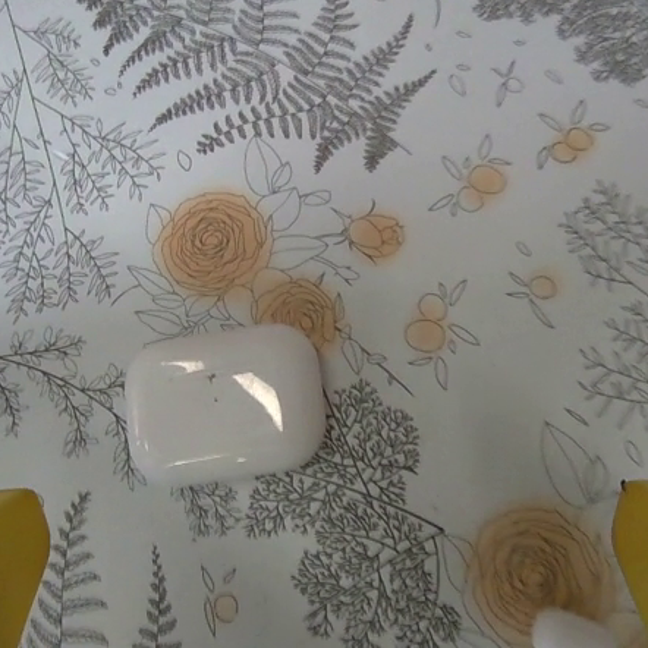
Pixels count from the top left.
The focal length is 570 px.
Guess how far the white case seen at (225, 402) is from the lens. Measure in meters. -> It's roughly 0.169 m from the lens.
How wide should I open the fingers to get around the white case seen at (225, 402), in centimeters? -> It measures about 6.0 cm.
